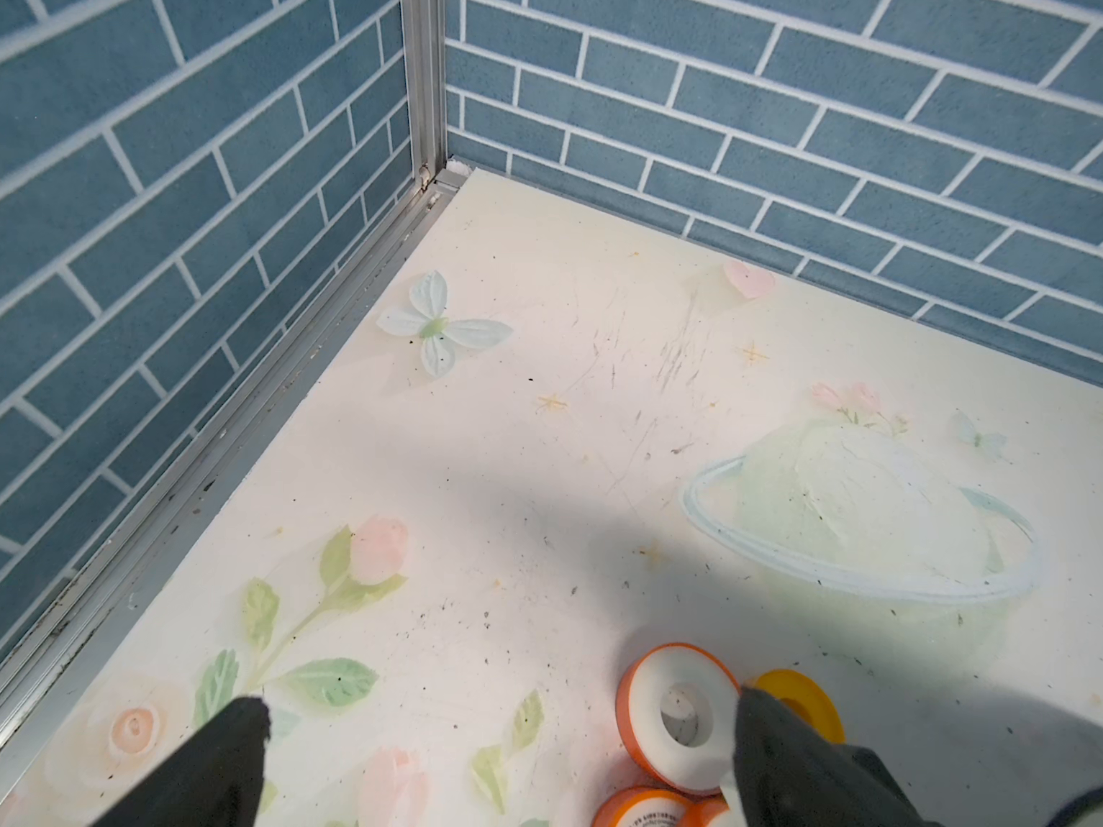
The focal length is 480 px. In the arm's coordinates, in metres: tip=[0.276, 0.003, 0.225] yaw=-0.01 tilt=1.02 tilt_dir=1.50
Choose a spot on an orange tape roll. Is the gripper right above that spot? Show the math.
Orange tape roll: at (678, 690)
Spot straight below the gripper: (457, 729)
Offset right in the picture ≈ 0.138 m
Offset up in the picture ≈ 0.019 m
Picture right, in the arm's axes = (cos(yaw), sin(yaw)) = (cos(-0.01), sin(-0.01)) = (1.000, -0.010)
Picture up, in the arm's axes = (-sin(yaw), cos(yaw)) = (0.010, 1.000)
Move = offset right × picture right + offset up × picture up = 0.138 × (1.000, -0.010) + 0.019 × (0.010, 1.000) = (0.138, 0.018) m
Goal = tip + move = (0.276, 0.003) + (0.138, 0.018) = (0.414, 0.021) m
Length of the move = √(0.138² + 0.018²) = 0.139 m
Lined up (within 0.02 m)? 0.139 ≥ 0.02, so no
